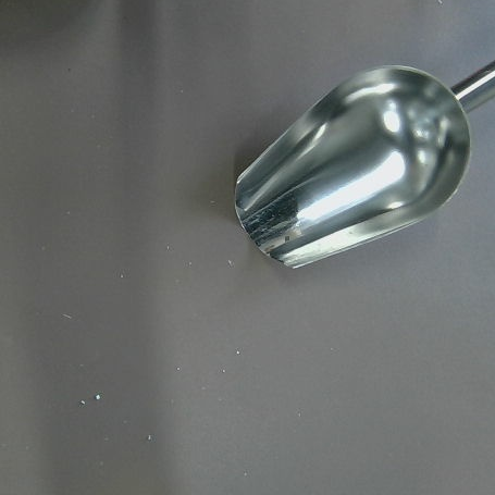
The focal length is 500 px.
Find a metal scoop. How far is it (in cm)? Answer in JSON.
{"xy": [351, 169], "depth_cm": 32.2}
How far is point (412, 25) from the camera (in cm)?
33.7
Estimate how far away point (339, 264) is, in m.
0.345
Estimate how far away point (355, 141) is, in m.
0.319
